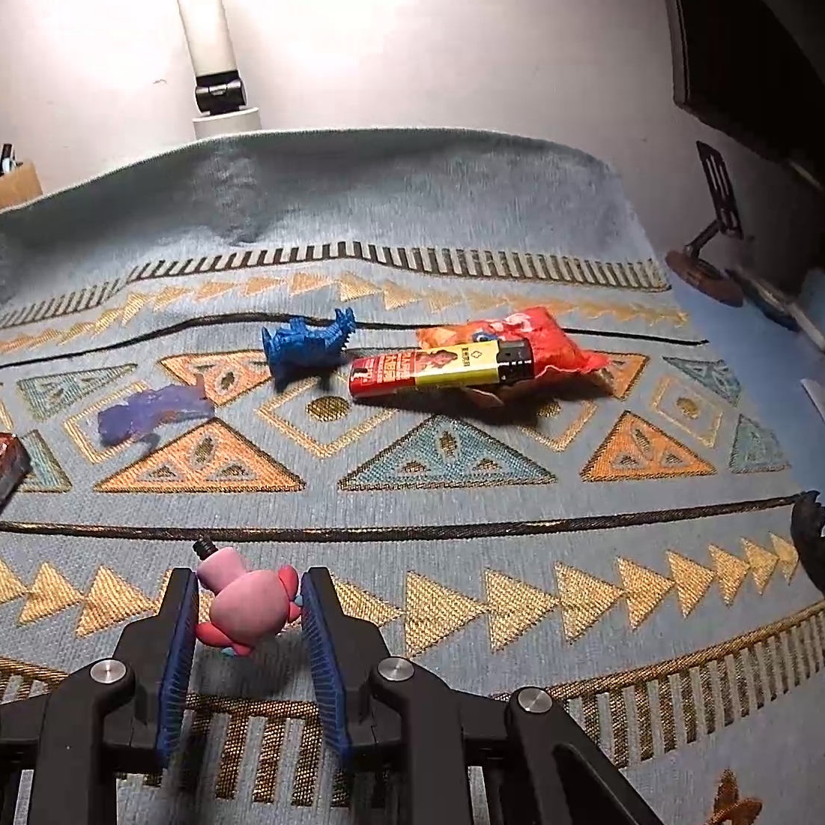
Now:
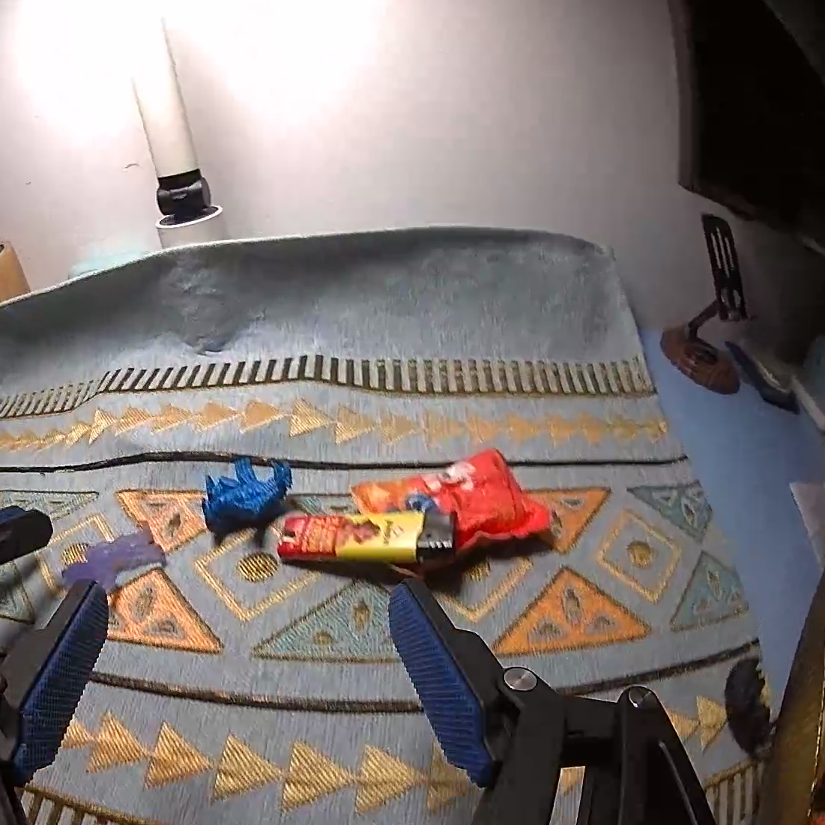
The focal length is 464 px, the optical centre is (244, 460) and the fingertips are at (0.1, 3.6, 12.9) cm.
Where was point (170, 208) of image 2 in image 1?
[208, 105]
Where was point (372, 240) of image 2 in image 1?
[403, 138]
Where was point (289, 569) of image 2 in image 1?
[363, 408]
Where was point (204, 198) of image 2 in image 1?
[241, 96]
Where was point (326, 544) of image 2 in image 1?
[403, 373]
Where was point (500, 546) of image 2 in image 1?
[566, 387]
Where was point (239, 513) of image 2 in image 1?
[302, 356]
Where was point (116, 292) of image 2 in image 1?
[144, 191]
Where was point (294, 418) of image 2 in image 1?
[343, 285]
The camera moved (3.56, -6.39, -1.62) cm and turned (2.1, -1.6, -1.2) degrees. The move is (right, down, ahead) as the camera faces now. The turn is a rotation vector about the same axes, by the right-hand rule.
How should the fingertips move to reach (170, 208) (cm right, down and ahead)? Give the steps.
Same point in image 1: (208, 105)
Lens distortion: too large to triangulate
Depth ≈ 26.2 cm
Right of the camera ≈ -4.7 cm
Down from the camera ≈ -16.1 cm
Offset = (right, down, depth) − fingertips = (-4.7, -16.1, 26.2) − (0.1, 3.6, 12.9) = (-4.8, -19.7, 13.3) cm
Between the fingers? no
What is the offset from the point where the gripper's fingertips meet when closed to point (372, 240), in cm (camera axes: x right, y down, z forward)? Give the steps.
Same point in image 1: (403, 138)
Lens distortion: too large to triangulate
Depth ≈ 26.3 cm
Right of the camera ≈ 8.2 cm
Down from the camera ≈ -14.0 cm
Offset = (right, down, depth) − fingertips = (8.2, -14.0, 26.3) − (0.1, 3.6, 12.9) = (8.1, -17.6, 13.4) cm
Between the fingers? no
